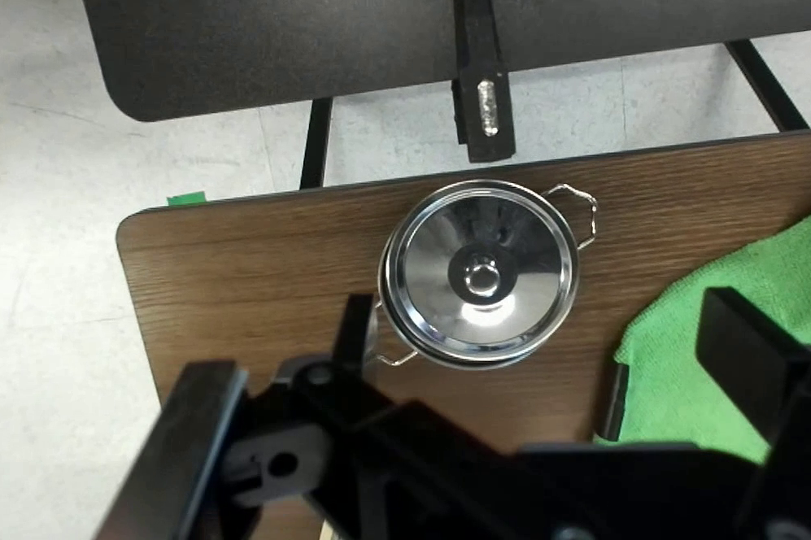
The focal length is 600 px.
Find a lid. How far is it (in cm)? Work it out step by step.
Position in the image: (477, 274)
Edges: (412, 211), (547, 337)
Apparent size = sqrt((547 - 412)^2 + (337 - 211)^2) = 185 px
True size: about 9.1 cm
Distance = focal length * true size / apparent size = 600 * 9.1 / 185 = 29.5 cm
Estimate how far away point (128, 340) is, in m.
1.141
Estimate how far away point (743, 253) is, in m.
0.308
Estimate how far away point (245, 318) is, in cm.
34.8
